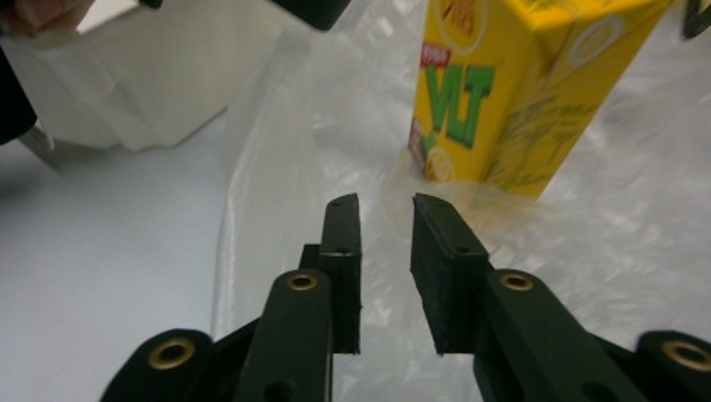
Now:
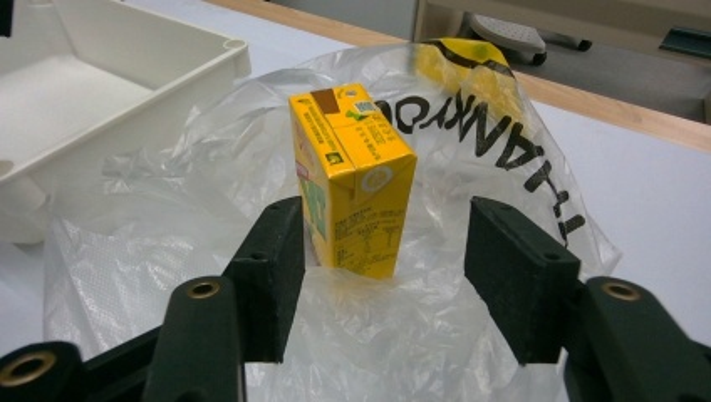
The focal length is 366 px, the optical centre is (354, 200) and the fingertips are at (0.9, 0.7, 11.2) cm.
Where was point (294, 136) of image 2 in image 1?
[432, 3]
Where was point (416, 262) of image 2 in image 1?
[564, 191]
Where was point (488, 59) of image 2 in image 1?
out of view
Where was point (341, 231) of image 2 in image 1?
[508, 130]
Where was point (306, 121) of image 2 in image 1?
out of view
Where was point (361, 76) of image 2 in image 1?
out of view
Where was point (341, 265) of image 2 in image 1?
[486, 182]
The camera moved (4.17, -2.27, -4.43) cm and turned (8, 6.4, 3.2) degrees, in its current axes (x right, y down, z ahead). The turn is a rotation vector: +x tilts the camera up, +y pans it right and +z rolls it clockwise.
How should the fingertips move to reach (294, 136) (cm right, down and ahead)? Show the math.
Match in image 1: (432, 3)
Lens distortion: small
Without the rotation = (432, 3) rotated by (-8, -6.4, -3.2) degrees = (378, 64)
Shift in x = 378 - 294 = 84 px
Pixels from centre = 378 - 354 = 24 px
Depth = (focal length · move right - pixels from centre · move ahead) / shift = (366 · 4.17 - 24 · (-4.43)) / 84 = (1526.22 - (-106.32)) / 84 = 1632.54 / 84 = 19.4 cm
Right of the camera = (x - centre x) · depth / focal length = (294 - 354) · 19.4 / 366 = -3.2 cm
Down from the camera = (y - centre y) · depth / focal length = (136 - 200) · 19.4 / 366 = -3.4 cm
From the fingertips = (right, down, depth) - fingertips = (-3.2, -3.4, 19.4) - (0.9, 0.7, 11.2) = (-4.1, -4.1, 8.2) cm
Between the fingers? no
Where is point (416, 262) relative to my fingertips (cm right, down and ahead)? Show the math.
Match in image 1: (564, 191)
Lens distortion: small
Without the rotation = (564, 191) rotated by (-8, -6.4, -3.2) degrees = (514, 231)
Shift in x = 514 - 416 = 98 px
Pixels from centre = 514 - 354 = 160 px
Depth = (focal length · move right - pixels from centre · move ahead) / shift = (366 · 4.17 - 160 · (-4.43)) / 98 = (1526.22 - (-708.8)) / 98 = 2235.02 / 98 = 22.8 cm
Right of the camera = (x - centre x) · depth / focal length = (416 - 354) · 22.8 / 366 = 3.9 cm
Down from the camera = (y - centre y) · depth / focal length = (262 - 200) · 22.8 / 366 = 3.9 cm
From the fingertips = (right, down, depth) - fingertips = (3.9, 3.9, 22.8) - (0.9, 0.7, 11.2) = (3.0, 3.2, 11.6) cm
Between the fingers? no
